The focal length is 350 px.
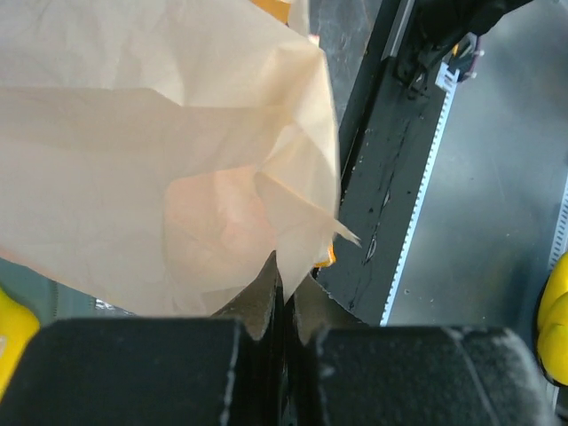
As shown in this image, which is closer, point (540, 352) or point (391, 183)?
point (391, 183)

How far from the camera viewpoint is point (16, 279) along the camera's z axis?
0.283m

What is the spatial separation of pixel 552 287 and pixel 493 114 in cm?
29.8

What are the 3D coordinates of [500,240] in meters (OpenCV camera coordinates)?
(0.351, 0.043, 0.573)

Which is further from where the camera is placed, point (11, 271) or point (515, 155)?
point (515, 155)

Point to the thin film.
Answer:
(177, 160)

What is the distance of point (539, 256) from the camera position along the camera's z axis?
2.037 ft

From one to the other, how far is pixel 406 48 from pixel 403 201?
8.38 inches

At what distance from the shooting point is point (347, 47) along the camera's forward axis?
442mm

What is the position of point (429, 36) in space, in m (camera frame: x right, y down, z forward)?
(0.195, -0.247, 0.480)

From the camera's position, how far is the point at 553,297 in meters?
0.548

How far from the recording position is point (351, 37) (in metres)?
0.445

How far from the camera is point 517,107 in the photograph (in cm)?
59.7

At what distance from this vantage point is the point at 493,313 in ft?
1.848

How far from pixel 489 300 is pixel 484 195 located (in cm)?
17.0

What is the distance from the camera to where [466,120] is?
539 millimetres

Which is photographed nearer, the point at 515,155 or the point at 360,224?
the point at 360,224

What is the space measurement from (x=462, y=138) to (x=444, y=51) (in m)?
0.130
